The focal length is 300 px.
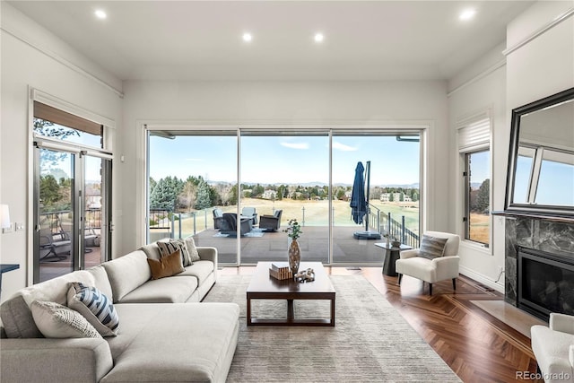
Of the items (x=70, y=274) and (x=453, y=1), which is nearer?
(x=70, y=274)

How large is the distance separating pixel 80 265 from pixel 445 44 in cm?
631

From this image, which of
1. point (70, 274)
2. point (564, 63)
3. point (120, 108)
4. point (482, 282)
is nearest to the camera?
point (70, 274)

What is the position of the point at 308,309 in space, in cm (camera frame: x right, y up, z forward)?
(24, -136, 343)

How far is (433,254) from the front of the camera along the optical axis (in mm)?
4312

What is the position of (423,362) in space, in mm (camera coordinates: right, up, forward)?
(1114, -1395, 2428)

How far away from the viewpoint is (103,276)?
269 centimetres

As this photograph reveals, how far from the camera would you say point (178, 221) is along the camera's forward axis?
575 centimetres

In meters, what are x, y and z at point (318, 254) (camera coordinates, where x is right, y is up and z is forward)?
(0.62, -1.22, 5.79)

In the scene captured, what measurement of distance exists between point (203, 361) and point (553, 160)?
144 inches

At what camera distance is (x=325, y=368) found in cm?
233

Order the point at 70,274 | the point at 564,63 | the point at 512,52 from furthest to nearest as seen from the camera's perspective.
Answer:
the point at 512,52 > the point at 564,63 > the point at 70,274

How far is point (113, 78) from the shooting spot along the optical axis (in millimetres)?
5336

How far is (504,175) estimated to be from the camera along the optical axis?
4066 millimetres

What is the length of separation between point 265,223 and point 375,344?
133 inches

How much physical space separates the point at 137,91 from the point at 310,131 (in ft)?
11.0

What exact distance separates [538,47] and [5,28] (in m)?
5.85

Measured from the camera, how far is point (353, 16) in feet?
11.8

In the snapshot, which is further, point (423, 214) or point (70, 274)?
point (423, 214)

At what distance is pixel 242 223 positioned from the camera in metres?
5.77

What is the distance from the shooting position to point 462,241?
518 centimetres

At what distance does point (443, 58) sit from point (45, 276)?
6570 millimetres

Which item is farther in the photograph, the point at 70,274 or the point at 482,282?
the point at 482,282
